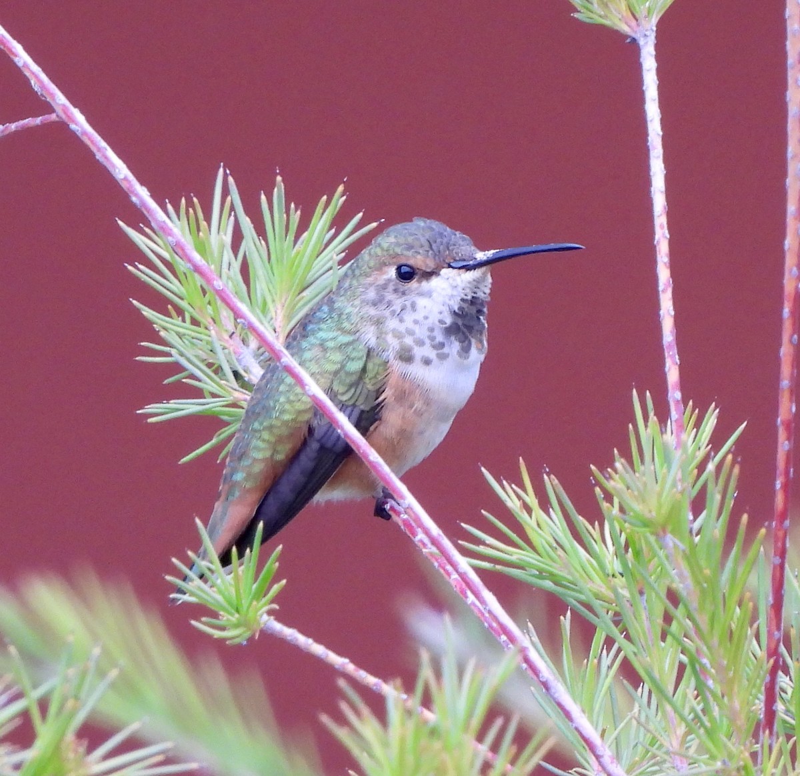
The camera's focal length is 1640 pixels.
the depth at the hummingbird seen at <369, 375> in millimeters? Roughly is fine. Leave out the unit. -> 220
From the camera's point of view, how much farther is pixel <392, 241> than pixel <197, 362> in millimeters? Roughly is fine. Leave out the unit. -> 33
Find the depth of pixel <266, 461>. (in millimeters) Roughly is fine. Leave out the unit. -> 216
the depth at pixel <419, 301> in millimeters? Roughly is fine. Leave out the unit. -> 224
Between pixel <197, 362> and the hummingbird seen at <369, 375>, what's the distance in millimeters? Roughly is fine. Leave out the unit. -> 32
